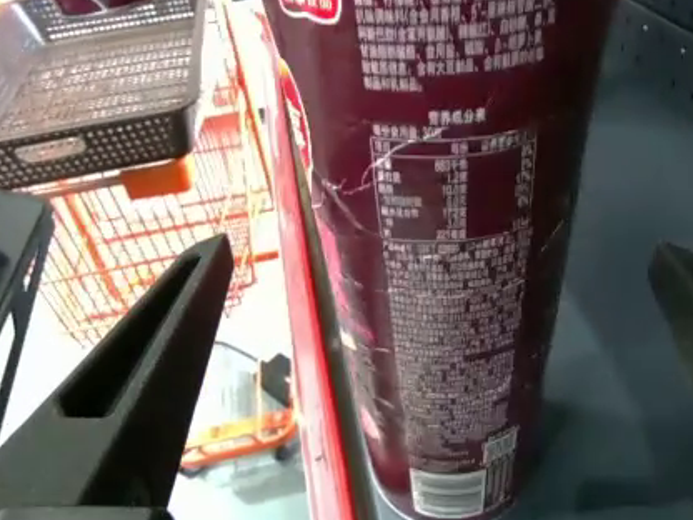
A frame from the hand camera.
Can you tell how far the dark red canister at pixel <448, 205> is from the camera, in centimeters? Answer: 10.8 cm
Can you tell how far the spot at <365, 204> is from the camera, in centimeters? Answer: 11.4 cm
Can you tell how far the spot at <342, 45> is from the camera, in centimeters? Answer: 9.3 cm
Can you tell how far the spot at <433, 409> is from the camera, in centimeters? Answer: 15.6 cm
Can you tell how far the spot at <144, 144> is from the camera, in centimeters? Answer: 71.1 cm
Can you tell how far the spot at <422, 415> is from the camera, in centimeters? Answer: 15.8 cm
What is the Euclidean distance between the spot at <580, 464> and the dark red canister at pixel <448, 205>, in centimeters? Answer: 17.9 cm
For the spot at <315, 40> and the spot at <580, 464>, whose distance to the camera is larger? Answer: the spot at <580, 464>
